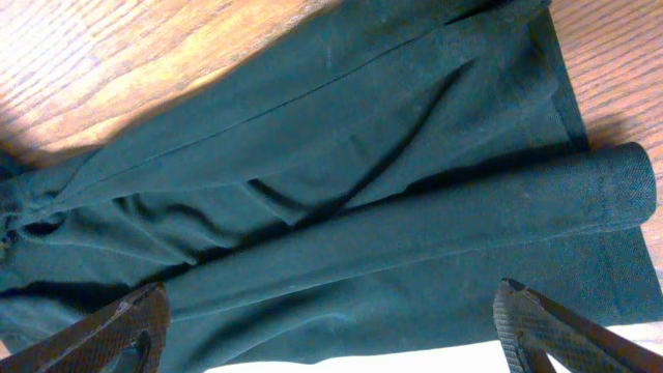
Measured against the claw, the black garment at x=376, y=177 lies right.
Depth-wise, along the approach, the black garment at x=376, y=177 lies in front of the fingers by 124mm.
